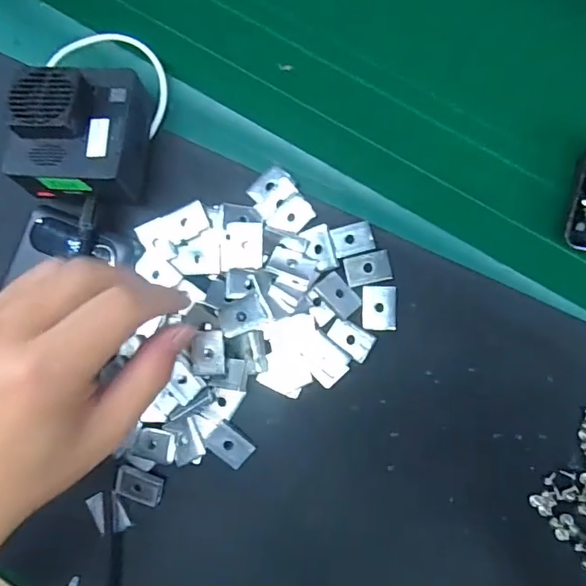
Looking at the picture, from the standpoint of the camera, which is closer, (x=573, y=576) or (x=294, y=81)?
(x=573, y=576)

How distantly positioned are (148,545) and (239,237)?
8.13 inches

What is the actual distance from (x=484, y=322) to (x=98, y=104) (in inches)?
10.81

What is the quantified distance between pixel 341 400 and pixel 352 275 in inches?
3.17

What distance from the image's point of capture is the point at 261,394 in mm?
312

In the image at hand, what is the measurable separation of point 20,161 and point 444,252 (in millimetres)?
263

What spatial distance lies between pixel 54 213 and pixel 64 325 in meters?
0.159

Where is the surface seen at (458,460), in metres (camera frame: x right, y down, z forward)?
(0.104, 0.105, 0.297)

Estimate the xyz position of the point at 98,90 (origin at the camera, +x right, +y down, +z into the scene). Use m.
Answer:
(-0.118, -0.124, 0.306)

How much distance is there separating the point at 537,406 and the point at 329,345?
137mm

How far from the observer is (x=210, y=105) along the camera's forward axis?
0.342 m

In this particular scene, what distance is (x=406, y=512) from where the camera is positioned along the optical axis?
0.981 ft

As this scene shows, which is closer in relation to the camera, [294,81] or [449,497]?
[449,497]

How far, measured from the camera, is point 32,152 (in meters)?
0.298

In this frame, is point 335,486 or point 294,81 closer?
point 335,486

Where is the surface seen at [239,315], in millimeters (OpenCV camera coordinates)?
(-33, 14, 306)

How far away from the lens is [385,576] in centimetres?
29.6

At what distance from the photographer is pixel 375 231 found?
312mm

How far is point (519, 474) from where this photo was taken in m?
0.292

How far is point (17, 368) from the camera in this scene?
0.182 m

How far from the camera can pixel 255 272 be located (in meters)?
0.310
